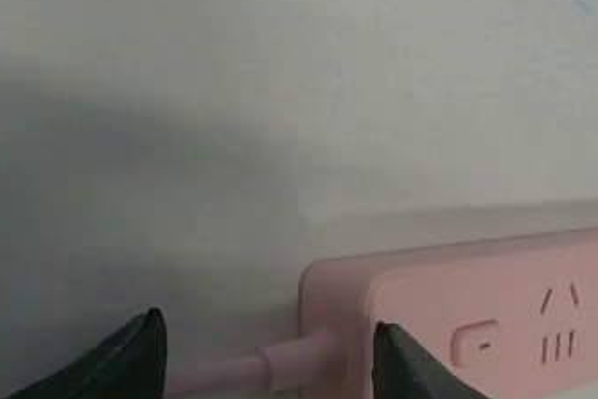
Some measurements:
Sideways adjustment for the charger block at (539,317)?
0.073 m right
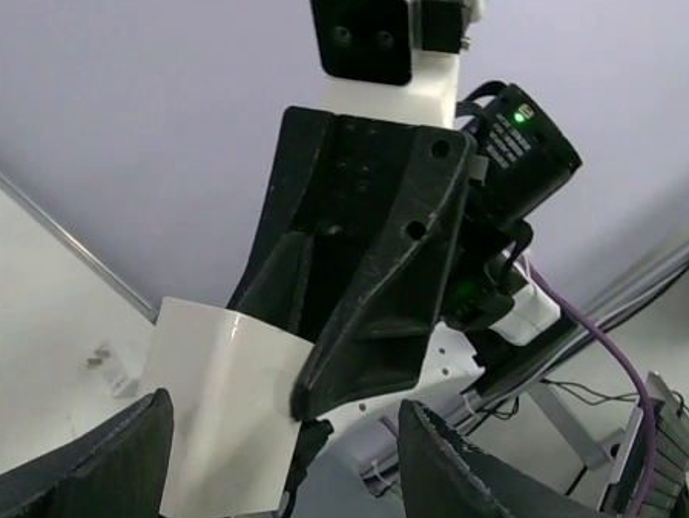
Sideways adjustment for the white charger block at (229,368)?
0.014 m left
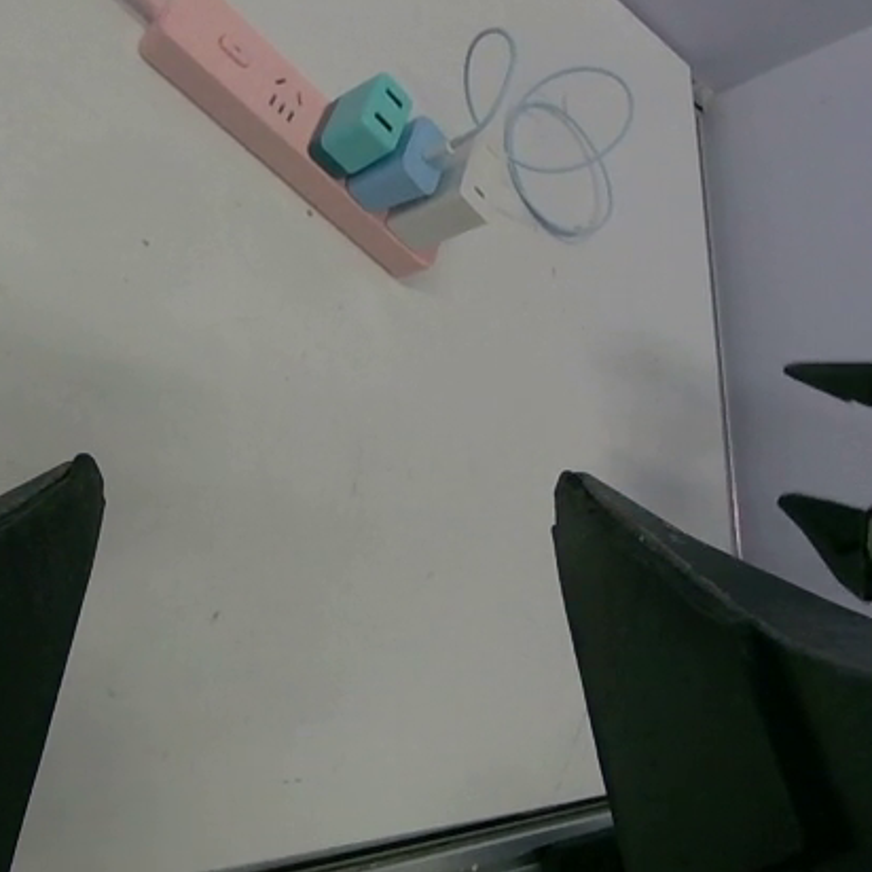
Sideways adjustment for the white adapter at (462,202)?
0.057 m right
